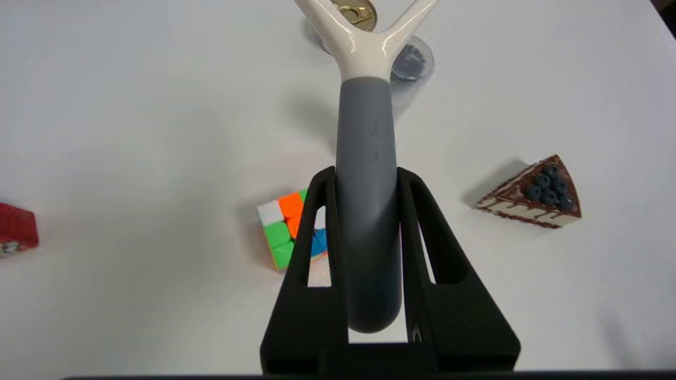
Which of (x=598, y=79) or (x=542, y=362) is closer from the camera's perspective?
(x=542, y=362)

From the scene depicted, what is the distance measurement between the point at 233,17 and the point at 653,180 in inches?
21.71

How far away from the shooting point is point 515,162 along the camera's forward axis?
39.6 centimetres

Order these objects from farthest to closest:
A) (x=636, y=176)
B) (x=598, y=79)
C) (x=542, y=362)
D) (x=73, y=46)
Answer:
1. (x=598, y=79)
2. (x=636, y=176)
3. (x=73, y=46)
4. (x=542, y=362)

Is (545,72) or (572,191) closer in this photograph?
(572,191)

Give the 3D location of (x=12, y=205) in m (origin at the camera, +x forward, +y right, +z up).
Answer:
(0.304, -0.298, -0.009)

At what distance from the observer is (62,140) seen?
32.8 cm

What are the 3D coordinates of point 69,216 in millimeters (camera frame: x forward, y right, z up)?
(309, -250, -20)

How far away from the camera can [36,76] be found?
34.3 cm

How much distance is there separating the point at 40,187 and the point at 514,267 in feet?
1.543

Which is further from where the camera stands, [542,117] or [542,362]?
[542,117]

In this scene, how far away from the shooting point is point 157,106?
353 millimetres

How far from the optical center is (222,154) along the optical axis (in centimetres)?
34.8

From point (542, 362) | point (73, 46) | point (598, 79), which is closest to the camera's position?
point (542, 362)

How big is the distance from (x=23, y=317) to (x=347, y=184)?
1.083 ft

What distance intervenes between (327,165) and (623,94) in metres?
0.419

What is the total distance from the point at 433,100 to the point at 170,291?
1.133ft

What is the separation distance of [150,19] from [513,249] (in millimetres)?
477

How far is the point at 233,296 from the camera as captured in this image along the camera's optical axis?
309mm

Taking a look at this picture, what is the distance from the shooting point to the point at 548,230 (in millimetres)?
376

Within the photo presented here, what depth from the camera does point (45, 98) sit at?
338 millimetres

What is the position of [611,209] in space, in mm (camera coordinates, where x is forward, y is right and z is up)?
(397, 316, -18)

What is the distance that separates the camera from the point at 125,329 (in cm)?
28.9
